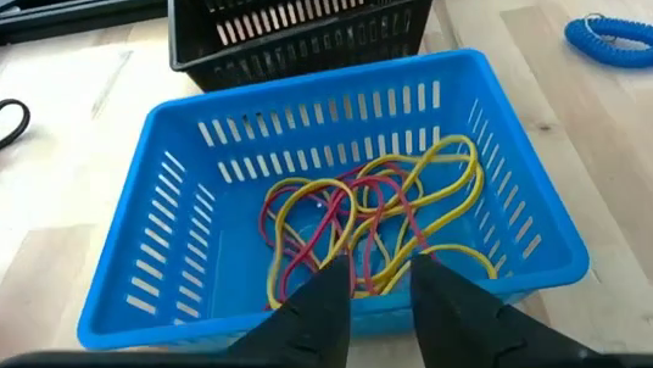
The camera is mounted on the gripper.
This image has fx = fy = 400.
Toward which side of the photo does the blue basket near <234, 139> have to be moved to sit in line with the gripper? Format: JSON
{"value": "right"}
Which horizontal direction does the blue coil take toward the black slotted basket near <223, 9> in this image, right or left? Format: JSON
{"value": "left"}
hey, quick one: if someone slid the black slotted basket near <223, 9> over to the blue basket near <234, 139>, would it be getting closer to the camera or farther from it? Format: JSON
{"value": "closer"}
